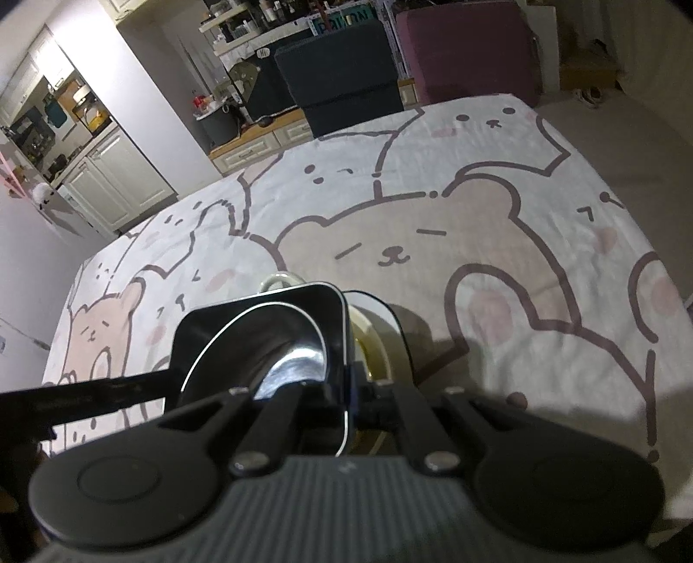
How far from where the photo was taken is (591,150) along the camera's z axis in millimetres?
1242

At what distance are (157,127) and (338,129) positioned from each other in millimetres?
1488

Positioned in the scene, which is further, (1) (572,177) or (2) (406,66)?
(2) (406,66)

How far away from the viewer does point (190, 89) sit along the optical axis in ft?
5.958

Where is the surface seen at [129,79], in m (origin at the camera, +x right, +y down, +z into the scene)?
(-1.397, -1.385, 1.361)

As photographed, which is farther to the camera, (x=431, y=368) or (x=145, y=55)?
(x=145, y=55)

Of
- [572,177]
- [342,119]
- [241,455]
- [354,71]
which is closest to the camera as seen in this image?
[241,455]

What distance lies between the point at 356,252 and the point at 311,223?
3.70 inches

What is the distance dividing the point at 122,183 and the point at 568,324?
289.6cm

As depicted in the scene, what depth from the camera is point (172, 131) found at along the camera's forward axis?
1.779 m

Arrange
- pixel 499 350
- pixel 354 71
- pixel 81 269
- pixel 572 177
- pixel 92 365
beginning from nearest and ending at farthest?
pixel 499 350
pixel 572 177
pixel 92 365
pixel 81 269
pixel 354 71

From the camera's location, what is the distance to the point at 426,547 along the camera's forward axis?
0.035 m

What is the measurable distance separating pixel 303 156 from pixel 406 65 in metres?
1.602

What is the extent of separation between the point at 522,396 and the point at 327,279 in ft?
0.802

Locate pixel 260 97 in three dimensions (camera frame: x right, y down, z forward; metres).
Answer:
(-0.574, -1.301, 1.792)

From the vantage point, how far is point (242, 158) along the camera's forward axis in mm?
2082

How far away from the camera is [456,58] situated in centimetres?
134.8

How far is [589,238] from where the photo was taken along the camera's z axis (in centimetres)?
28.0

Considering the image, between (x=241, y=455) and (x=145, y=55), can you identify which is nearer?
(x=241, y=455)

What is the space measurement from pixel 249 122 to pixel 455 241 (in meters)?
2.177

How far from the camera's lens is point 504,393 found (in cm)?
24.3

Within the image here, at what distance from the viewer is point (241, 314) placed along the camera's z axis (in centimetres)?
18.3

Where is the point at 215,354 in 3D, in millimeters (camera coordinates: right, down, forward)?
(-80, 36, 182)
